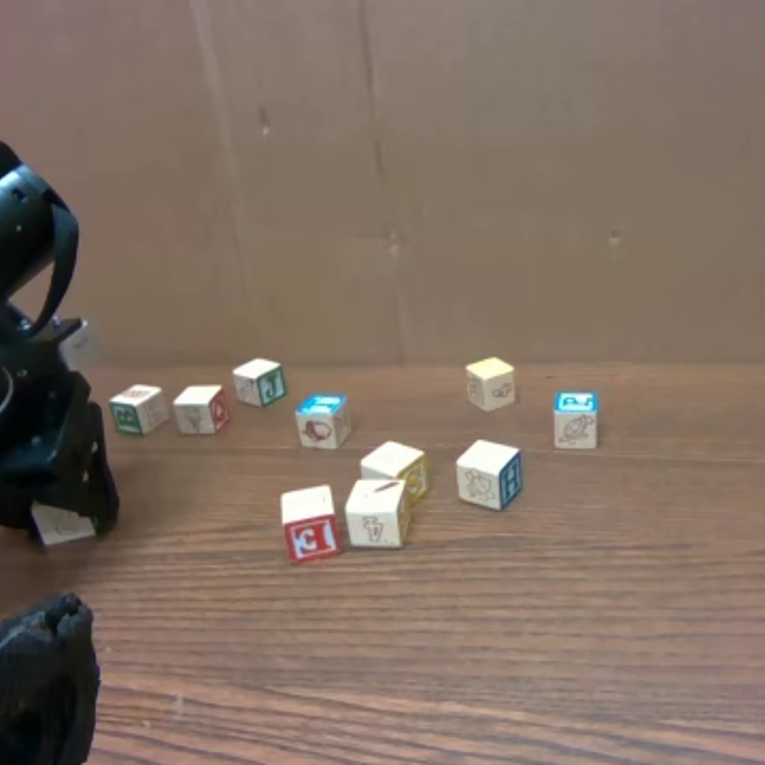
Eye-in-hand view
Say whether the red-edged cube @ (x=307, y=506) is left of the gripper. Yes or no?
yes
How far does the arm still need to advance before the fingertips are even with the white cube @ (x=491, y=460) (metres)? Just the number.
0.302
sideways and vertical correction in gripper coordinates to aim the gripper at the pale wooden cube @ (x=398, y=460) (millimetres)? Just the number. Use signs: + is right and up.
(-38, -155)
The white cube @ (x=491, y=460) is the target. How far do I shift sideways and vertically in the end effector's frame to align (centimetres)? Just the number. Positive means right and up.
(2.1, -15.4)
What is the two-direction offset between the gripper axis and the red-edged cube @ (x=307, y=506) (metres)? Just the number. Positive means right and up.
(-0.087, -0.161)
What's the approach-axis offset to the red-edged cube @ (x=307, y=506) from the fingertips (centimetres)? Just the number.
26.0
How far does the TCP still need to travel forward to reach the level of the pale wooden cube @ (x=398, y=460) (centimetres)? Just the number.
30.2
